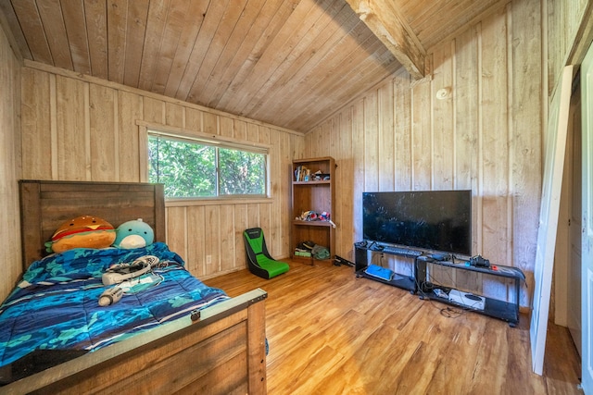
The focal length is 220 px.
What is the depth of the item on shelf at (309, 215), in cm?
388.3
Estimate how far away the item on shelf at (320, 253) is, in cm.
366.6
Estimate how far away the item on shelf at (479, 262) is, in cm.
222.4
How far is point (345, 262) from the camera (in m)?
3.604
